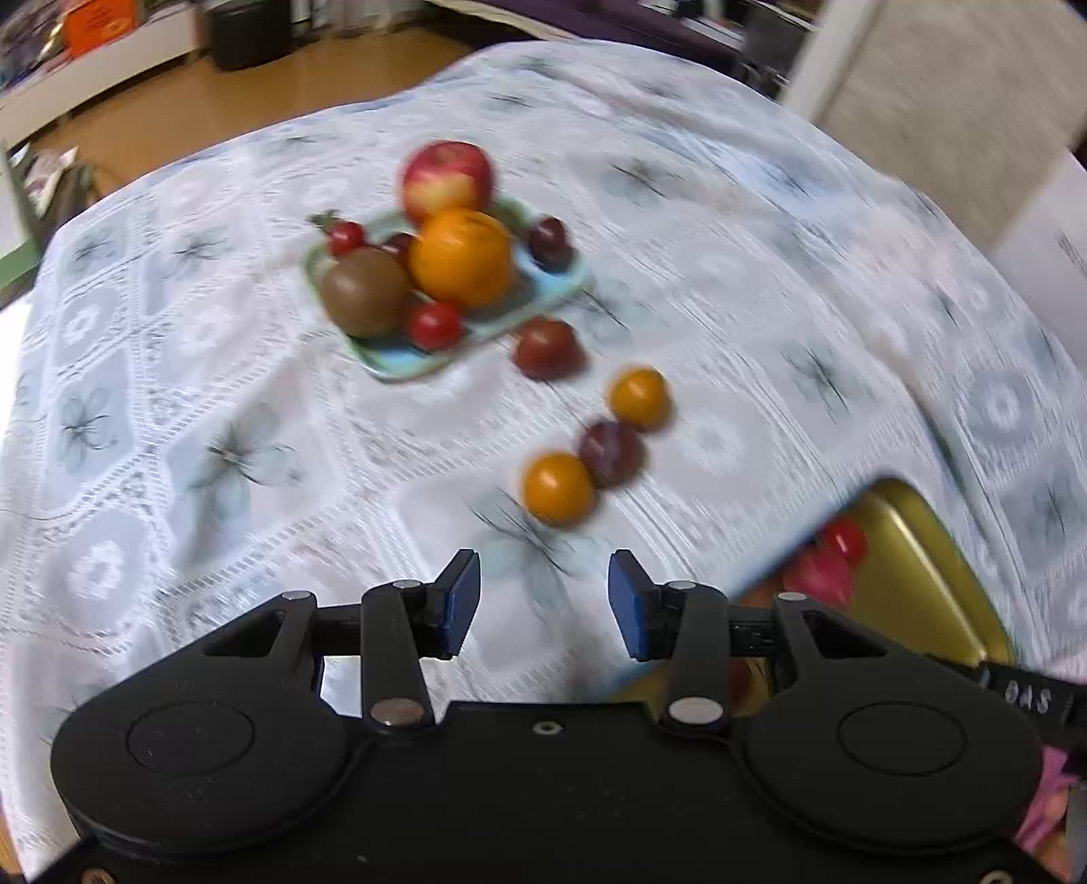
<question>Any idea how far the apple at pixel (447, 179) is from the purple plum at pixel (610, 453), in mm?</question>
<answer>roughly 217 millimeters</answer>
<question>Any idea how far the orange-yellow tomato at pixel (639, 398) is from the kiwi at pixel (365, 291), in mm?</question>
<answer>roughly 176 millimeters</answer>
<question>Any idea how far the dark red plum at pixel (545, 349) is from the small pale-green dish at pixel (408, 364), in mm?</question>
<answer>roughly 86 millimeters</answer>
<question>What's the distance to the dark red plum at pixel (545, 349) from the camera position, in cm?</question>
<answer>roughly 30.2 centimeters</answer>
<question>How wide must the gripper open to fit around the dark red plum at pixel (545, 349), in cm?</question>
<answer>roughly 4.4 centimeters</answer>
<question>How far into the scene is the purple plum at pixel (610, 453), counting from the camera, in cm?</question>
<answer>roughly 27.2 centimeters</answer>
